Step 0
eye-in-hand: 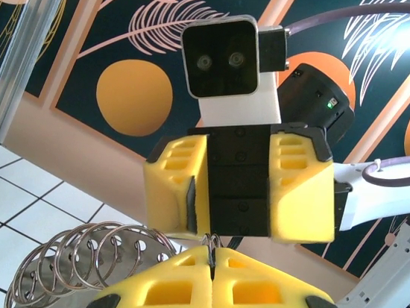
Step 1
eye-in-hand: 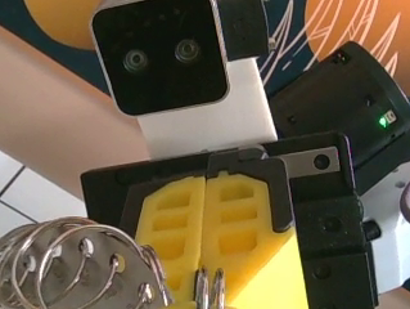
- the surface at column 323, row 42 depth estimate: 0.667m
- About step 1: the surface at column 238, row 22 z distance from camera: 0.173m
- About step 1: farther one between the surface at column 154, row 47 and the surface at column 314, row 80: The surface at column 314, row 80
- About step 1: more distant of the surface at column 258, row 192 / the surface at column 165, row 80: The surface at column 165, row 80
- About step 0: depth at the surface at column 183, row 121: 0.695m
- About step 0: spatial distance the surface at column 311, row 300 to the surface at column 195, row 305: 0.024m
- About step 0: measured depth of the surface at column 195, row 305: 0.061m
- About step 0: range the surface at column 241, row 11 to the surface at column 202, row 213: 0.597m
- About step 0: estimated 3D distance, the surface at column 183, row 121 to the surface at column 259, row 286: 0.636m
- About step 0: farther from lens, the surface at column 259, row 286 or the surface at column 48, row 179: The surface at column 48, row 179
